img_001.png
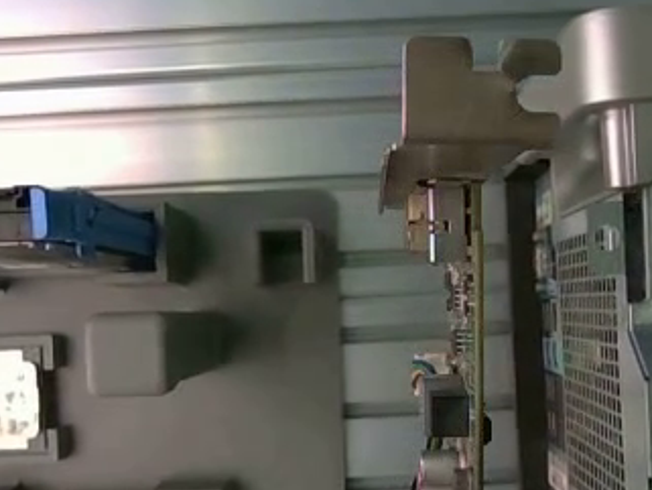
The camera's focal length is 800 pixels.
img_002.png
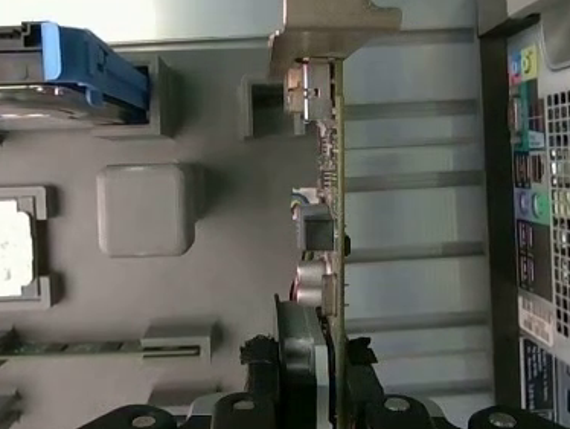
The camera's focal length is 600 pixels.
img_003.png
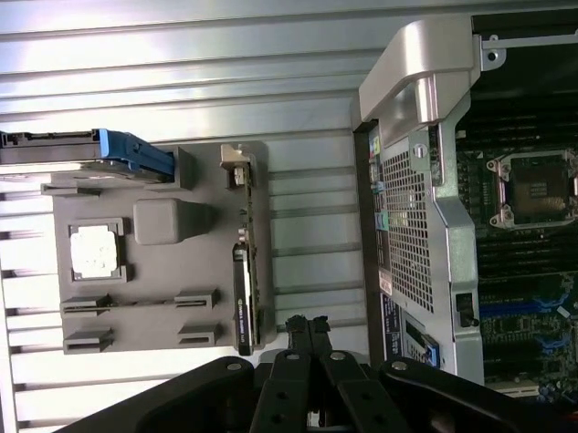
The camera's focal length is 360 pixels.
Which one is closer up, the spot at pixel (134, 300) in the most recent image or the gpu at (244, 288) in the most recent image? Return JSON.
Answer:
{"estimate": "gpu at (244, 288) in the most recent image"}
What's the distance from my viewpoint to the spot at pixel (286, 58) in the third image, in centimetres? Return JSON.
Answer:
{"estimate_cm": 36.8}
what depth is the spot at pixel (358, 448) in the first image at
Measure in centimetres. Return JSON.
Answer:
{"estimate_cm": 41.6}
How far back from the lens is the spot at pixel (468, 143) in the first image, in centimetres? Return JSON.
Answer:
{"estimate_cm": 12.8}
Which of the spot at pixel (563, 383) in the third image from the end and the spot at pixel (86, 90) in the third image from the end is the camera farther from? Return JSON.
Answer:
{"estimate": "spot at pixel (86, 90) in the third image from the end"}
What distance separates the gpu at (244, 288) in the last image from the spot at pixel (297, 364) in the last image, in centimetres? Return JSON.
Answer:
{"estimate_cm": 19.1}
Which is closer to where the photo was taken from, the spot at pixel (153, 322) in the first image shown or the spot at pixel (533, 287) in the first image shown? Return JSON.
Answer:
{"estimate": "spot at pixel (153, 322) in the first image shown"}
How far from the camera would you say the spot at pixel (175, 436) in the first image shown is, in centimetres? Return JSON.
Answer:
{"estimate_cm": 41.6}
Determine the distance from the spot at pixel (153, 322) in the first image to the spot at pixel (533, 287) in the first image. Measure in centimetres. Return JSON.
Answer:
{"estimate_cm": 19.9}
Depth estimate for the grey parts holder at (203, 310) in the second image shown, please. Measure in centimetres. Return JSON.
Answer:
{"estimate_cm": 33.2}
